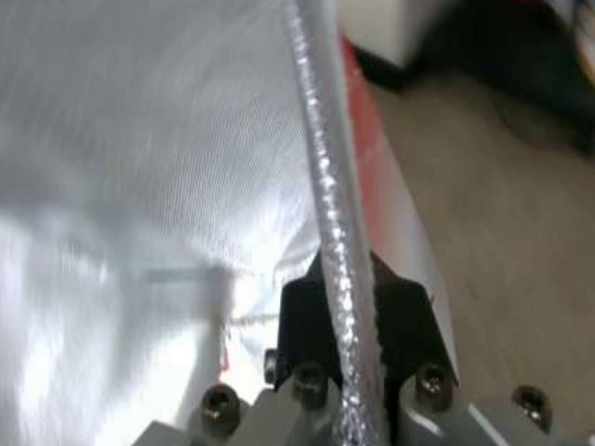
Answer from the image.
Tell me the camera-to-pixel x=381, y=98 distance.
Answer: 95.7 cm
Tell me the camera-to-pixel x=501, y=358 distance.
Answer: 60.4 cm
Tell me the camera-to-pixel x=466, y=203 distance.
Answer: 77.8 cm
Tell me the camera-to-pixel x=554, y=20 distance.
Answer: 93.7 cm
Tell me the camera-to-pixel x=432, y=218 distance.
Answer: 76.2 cm
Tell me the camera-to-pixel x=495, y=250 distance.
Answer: 71.5 cm
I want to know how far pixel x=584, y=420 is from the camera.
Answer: 54.2 cm
